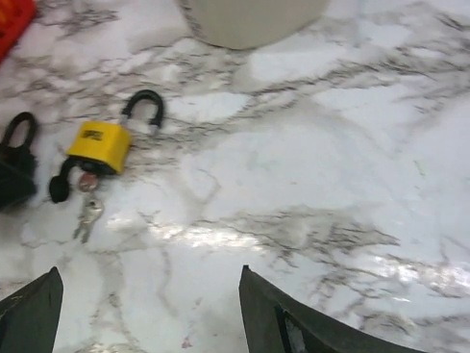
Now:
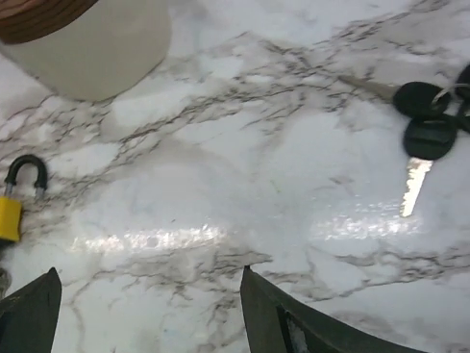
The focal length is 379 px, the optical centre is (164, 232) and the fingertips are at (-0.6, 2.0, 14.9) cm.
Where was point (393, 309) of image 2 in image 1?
out of view
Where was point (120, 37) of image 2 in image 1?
out of view
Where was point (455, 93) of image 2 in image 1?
out of view
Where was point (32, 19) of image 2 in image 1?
out of view
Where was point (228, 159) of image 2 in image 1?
[370, 131]
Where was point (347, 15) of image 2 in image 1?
out of view
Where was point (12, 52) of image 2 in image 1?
out of view
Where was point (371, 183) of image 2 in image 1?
out of view
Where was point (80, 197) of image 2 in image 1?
[195, 142]
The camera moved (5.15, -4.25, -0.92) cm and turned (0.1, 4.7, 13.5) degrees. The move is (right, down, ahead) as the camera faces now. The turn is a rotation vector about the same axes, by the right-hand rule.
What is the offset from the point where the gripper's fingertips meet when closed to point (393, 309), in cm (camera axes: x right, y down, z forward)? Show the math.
In image 1: out of view, so can't triangulate
Estimated depth ≈ 22.4 cm
Right of the camera ≈ 13.7 cm
Down from the camera ≈ 4.6 cm
Offset = (right, down, depth) - fingertips = (13.7, 4.6, 22.4) - (-0.6, 2.0, 14.9) = (14.3, 2.6, 7.5) cm
Between the fingers? no
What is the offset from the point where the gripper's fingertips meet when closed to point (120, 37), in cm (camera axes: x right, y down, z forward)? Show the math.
In image 1: out of view, so can't triangulate
Estimated depth ≈ 24.9 cm
Right of the camera ≈ -2.9 cm
Down from the camera ≈ -13.0 cm
Offset = (right, down, depth) - fingertips = (-2.9, -13.0, 24.9) - (-0.6, 2.0, 14.9) = (-2.3, -15.0, 10.0) cm
Between the fingers? no
